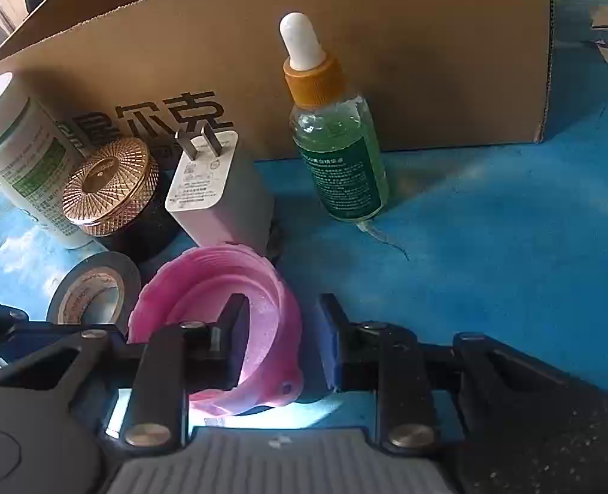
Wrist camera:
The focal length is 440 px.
measured distance the open cardboard box located at <333, 12> to the blue tabletop located at <542, 252> (millimetres) ... 130
depth of the open cardboard box located at <333, 12> (millimetres) ... 157
the blue tabletop located at <542, 252> depth from viewpoint (millimetres) ... 171
distance from camera to the surface at <464, 262> (millimetres) ... 181
the surface at <462, 36>–the surface at <26, 148> distance (millimetres) ... 216
